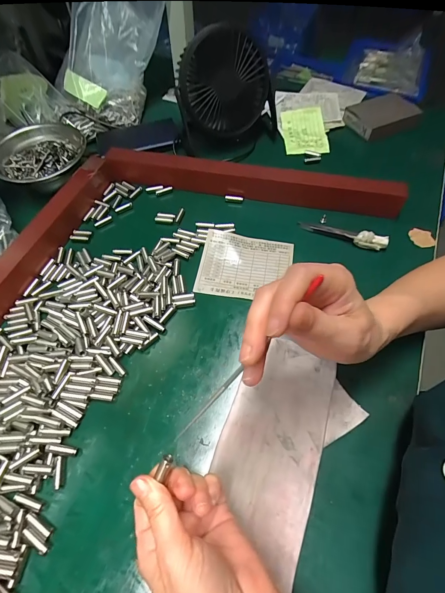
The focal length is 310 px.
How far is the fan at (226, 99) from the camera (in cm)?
44.7
